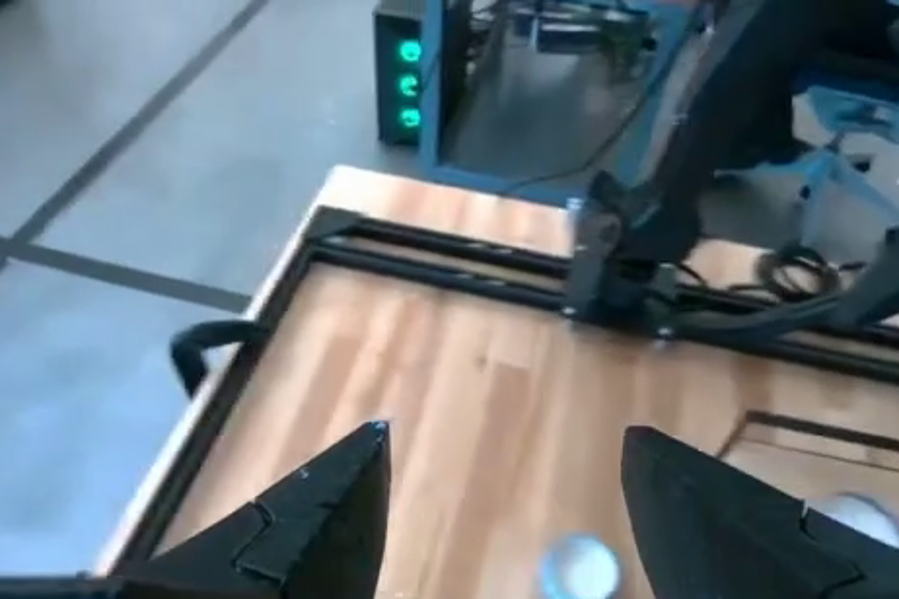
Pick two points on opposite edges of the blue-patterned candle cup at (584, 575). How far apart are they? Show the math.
Actual size ≈ 6.6 cm
Endpoints: (539, 575), (619, 575)
Size in the image = 619 − 539 = 80 px
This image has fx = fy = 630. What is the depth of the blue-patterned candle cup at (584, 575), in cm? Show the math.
Depth = focal length × actual size / size in the image = 630 × 6.6 / 80 = 52.0 cm
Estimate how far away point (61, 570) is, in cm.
136.5
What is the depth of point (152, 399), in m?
1.65
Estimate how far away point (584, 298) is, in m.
0.72
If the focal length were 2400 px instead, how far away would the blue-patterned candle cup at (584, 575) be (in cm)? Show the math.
Depth = focal length × actual size / size in the image = 2400 × 6.6 / 80 = 198.0 cm
